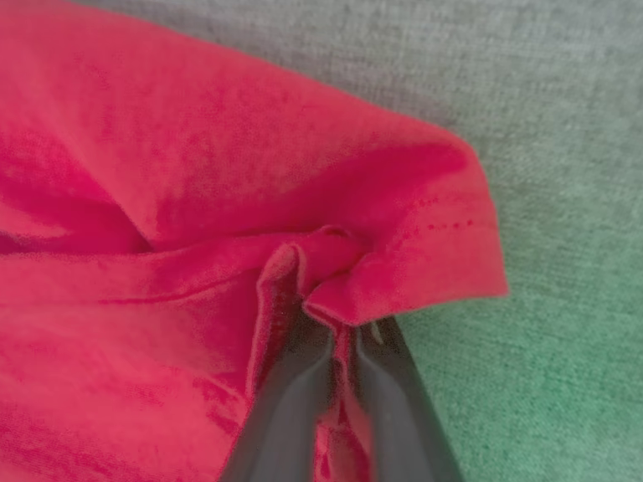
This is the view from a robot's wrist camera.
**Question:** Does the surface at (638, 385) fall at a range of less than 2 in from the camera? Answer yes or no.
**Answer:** No

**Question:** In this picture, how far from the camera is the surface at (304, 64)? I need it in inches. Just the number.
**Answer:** 2.8

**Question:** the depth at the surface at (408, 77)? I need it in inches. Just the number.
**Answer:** 2.7

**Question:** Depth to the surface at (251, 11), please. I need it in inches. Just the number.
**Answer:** 2.8

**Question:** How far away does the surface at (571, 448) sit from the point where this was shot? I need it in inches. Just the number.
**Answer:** 3.3

